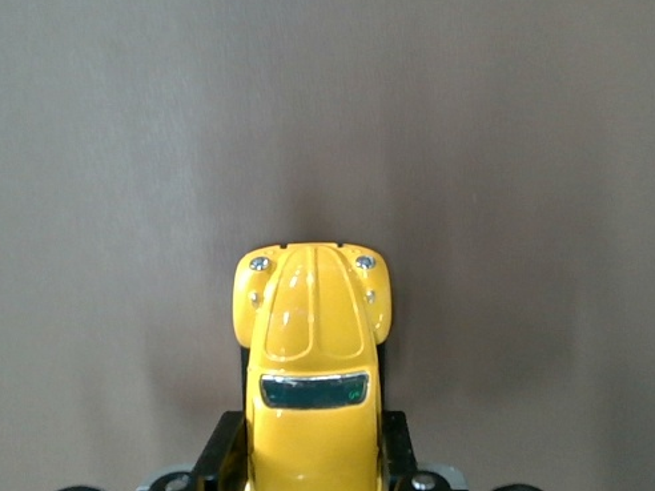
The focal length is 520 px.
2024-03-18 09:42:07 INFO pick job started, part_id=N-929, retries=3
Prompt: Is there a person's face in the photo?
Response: No, there isn't.

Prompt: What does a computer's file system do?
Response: It organises how files are stored, named and found on a drive.

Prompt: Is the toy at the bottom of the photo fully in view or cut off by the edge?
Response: Cut off by the bottom edge

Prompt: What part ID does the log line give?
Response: N-929

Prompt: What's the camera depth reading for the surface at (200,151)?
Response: It's roughly 16.4cm from the lens.

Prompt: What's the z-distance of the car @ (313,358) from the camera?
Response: The depth is 14.1cm.

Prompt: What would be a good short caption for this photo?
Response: Yellow toy car on a plain grey surface

